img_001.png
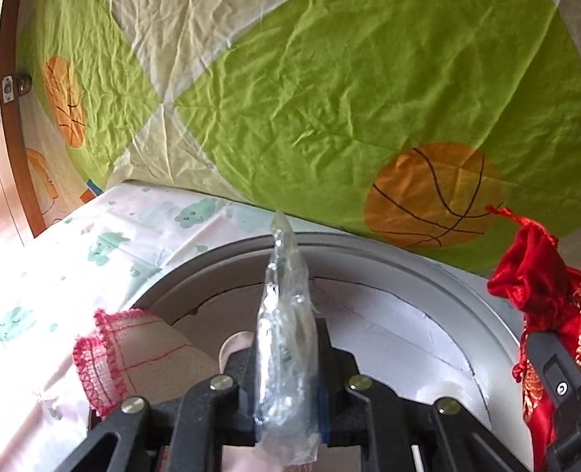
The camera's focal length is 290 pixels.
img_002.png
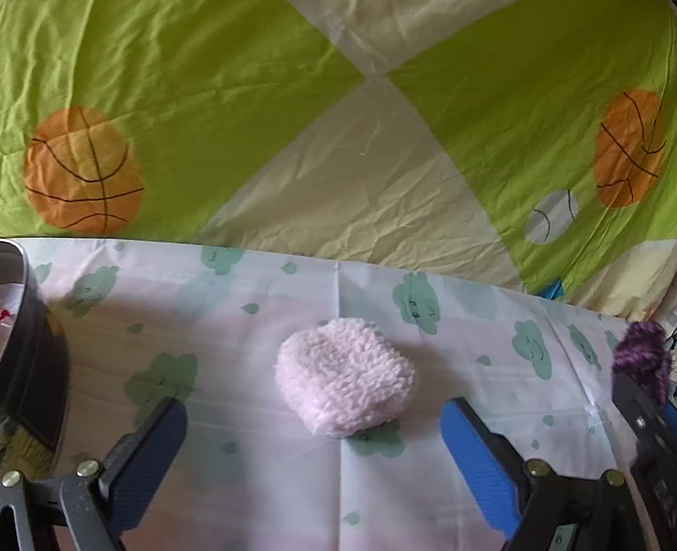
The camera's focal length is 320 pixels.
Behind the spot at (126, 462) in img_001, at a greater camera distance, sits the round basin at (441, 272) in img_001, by 17 cm.
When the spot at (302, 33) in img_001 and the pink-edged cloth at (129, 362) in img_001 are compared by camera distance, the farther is the spot at (302, 33) in img_001.
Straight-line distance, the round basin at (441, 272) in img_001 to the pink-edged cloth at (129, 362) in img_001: 22 cm.
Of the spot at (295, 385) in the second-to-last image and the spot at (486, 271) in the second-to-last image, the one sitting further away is the spot at (486, 271) in the second-to-last image.
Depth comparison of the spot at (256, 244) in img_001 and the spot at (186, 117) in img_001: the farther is the spot at (186, 117) in img_001.
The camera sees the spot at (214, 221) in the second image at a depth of 28 cm.
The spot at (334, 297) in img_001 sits 25 cm from the camera.
